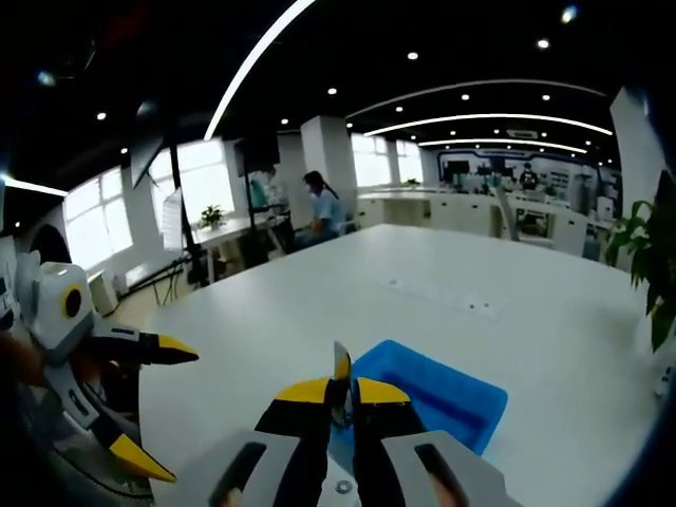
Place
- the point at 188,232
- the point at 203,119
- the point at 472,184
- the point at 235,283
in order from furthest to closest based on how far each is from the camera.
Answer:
the point at 472,184, the point at 203,119, the point at 188,232, the point at 235,283

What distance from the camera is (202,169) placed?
341.5 centimetres

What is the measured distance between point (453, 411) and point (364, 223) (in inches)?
132.35

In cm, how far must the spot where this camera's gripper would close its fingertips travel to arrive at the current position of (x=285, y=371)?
21.3

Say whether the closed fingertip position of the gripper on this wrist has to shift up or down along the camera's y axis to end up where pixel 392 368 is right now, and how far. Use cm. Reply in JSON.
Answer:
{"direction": "down", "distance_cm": 6.6}

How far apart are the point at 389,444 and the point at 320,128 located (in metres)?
3.924

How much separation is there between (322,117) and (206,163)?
2392mm

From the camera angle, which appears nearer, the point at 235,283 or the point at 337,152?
the point at 235,283

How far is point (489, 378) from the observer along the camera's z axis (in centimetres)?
22.1

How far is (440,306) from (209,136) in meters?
4.607

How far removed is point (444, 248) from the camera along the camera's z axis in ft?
2.327

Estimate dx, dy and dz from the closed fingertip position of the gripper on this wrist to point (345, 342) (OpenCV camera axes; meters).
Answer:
(0.003, 0.060, 0.223)

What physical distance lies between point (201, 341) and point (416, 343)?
0.409 meters

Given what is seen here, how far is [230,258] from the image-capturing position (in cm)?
288.7

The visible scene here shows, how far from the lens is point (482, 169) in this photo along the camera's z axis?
418.0 centimetres

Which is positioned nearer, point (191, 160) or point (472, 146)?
point (191, 160)

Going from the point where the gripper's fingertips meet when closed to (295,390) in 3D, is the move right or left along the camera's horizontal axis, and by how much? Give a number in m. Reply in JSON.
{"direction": "left", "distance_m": 0.024}

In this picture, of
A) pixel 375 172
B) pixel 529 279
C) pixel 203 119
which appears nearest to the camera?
pixel 529 279

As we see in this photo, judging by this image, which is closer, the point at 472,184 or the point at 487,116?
the point at 487,116

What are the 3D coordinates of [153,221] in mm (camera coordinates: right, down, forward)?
(-3496, -873, 2996)

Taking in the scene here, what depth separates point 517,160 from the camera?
352.5 centimetres

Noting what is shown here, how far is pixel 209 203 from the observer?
3687 millimetres

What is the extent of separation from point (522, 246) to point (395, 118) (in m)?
4.639

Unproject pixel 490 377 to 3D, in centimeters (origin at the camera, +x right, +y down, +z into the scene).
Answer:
(19.9, 14.6, 22.2)

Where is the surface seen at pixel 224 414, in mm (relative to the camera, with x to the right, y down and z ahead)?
(-154, 194, 218)

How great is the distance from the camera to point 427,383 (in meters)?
0.222

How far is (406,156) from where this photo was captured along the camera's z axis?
5.231 metres
